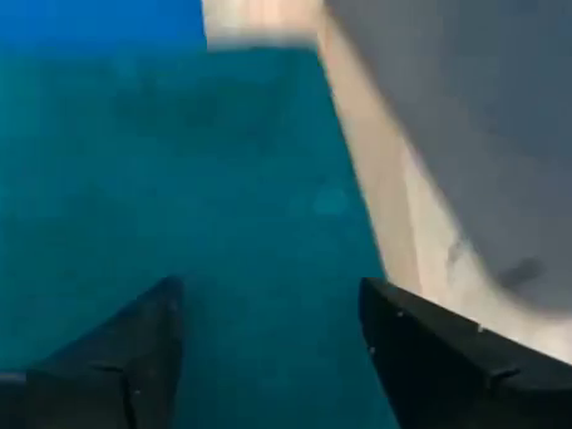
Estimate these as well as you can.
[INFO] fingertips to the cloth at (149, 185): 1.8 in
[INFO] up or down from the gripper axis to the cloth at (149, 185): up
